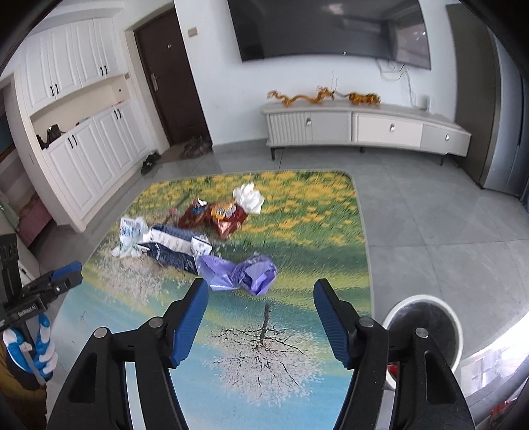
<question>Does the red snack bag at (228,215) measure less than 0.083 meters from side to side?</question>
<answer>Yes.</answer>
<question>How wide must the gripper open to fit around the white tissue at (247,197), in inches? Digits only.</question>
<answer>1.8</answer>
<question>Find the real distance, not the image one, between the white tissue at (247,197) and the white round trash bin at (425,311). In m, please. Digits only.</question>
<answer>0.521</answer>
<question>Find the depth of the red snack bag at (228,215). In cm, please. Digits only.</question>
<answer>34.4</answer>
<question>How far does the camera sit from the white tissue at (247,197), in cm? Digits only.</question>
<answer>37.8</answer>
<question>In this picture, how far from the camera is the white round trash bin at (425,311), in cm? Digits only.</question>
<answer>36.2</answer>
